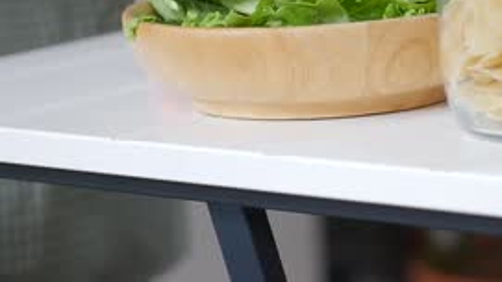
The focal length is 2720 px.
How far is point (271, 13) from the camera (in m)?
1.498
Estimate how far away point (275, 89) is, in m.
1.475
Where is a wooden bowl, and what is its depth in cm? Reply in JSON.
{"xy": [297, 65], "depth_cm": 146.8}
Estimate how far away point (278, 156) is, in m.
1.388
